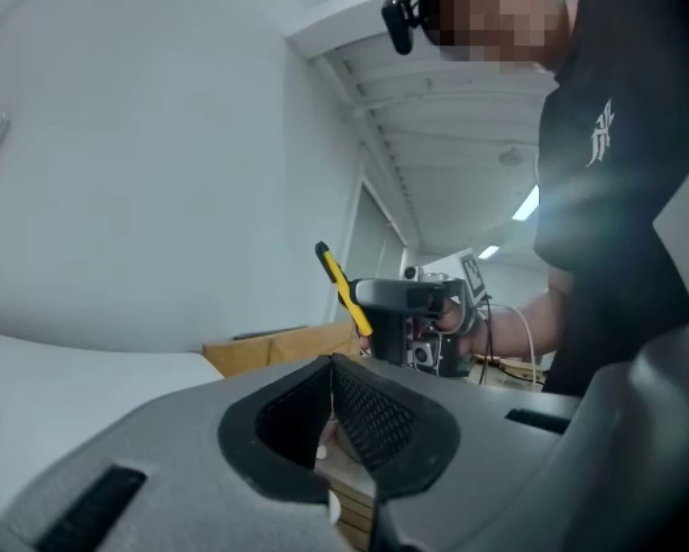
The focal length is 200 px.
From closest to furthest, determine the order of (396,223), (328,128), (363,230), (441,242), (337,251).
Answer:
(328,128)
(337,251)
(363,230)
(396,223)
(441,242)

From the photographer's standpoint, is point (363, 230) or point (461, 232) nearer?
point (363, 230)

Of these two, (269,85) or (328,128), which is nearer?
(269,85)

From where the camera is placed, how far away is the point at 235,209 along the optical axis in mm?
773

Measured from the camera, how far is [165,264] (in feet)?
1.862

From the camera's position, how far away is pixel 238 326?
0.928 m

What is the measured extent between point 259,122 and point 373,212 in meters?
1.857

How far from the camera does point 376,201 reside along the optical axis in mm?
2351

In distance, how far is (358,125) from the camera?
1.419 meters

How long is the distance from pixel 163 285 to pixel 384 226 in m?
2.680

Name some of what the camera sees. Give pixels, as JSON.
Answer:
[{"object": "knife", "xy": [342, 286]}]

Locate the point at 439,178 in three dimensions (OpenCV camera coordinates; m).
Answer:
(1.175, -1.161, 2.132)

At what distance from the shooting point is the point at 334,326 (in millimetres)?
1773

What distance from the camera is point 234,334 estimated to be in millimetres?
904

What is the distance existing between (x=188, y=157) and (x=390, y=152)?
197.0cm

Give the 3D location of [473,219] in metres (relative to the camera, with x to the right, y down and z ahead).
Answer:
(2.014, -0.828, 2.746)

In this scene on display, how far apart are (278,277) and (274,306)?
0.180 meters

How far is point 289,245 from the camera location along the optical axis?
1.124m
